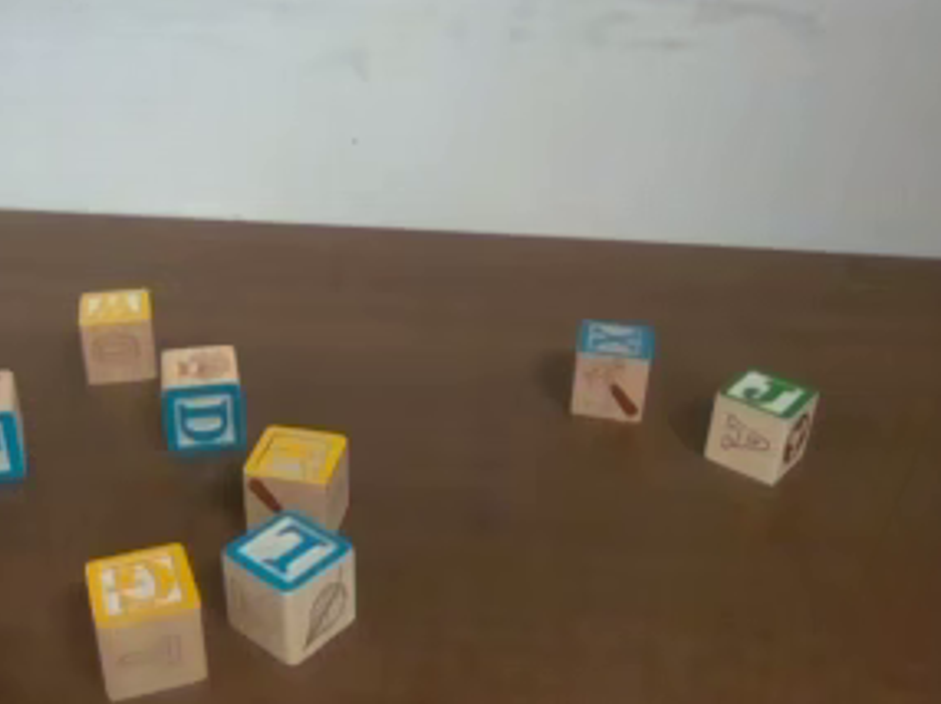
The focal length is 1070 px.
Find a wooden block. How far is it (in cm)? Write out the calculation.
Pixel: (291, 587)
Edge pixels: (233, 626), (348, 543)
Apparent span = sqrt((348 - 233)**2 + (626 - 543)**2) = 142 px
Actual span ~ 4.6 cm
Distance from the camera = focal length * actual span / apparent span = 1070 * 4.6 / 142 = 34.7 cm
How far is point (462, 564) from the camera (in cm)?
38.0
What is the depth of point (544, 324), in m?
0.540
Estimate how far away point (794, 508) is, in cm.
41.1
